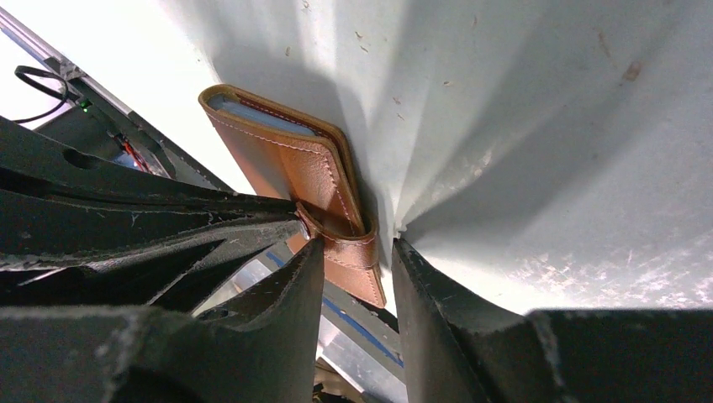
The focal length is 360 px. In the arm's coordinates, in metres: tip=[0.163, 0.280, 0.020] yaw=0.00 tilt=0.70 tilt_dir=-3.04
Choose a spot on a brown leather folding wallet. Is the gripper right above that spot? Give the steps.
Brown leather folding wallet: at (288, 149)
Spot straight below the gripper: (358, 244)
Gap right in the picture ≈ -0.026 m
Gap up in the picture ≈ 0.042 m
Picture right, in the arm's axes = (cos(yaw), sin(yaw)) = (cos(0.00), sin(0.00)) = (1.000, 0.000)
Picture up, in the arm's axes = (-sin(yaw), cos(yaw)) = (0.000, 1.000)
Move = gap right × picture right + gap up × picture up = -0.026 × (1.000, 0.000) + 0.042 × (0.000, 1.000) = (-0.026, 0.042) m
Target = tip + move = (0.163, 0.280) + (-0.026, 0.042) = (0.137, 0.322) m
Length of the move = √((-0.026)² + 0.042²) = 0.049 m
Lined up (within 0.02 m)? 0.049 ≥ 0.02, so no
